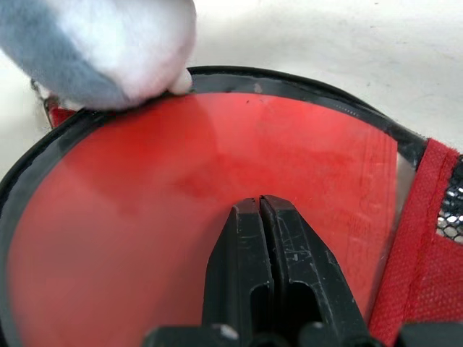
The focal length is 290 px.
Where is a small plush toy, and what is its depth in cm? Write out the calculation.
Pixel: (105, 54)
Endpoints: (8, 54), (188, 54)
Span in pixels = 188 - 8 = 180 px
Physical span: about 6.5 cm
Depth = focal length * physical span / span in pixels = 290 * 6.5 / 180 = 10.5 cm
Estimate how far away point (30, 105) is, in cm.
16.1
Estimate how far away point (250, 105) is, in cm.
14.0
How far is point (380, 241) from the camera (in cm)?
9.5
